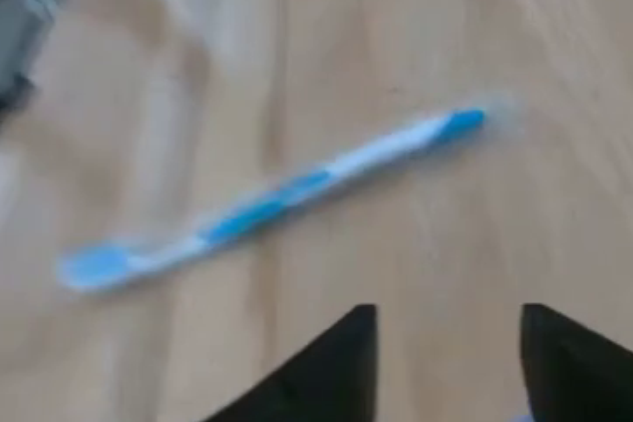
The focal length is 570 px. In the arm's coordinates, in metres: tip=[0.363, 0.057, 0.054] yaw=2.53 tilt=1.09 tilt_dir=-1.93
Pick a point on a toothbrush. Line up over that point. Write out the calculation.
Toothbrush: at (109, 263)
Where the gripper would land: (524, 419)
Error right in the picture ~ -0.161 m
Error up in the picture ~ 0.083 m
Picture right, in the arm's axes = (cos(yaw), sin(yaw)) = (cos(2.53), sin(2.53)) = (-0.819, 0.574)
Picture up, in the arm's axes = (-sin(yaw), cos(yaw)) = (-0.574, -0.819)
Move = error right * picture right + error up * picture up = -0.161 * (-0.819, 0.574) + 0.083 * (-0.574, -0.819) = (0.084, -0.160) m
Goal = tip + move = (0.363, 0.057) + (0.084, -0.160) = (0.447, -0.103) m
Length of the move = sqrt(0.084**2 + (-0.160)**2) = 0.181 m
Already lined up (within 0.02 m)? 0.181 >= 0.02, so no
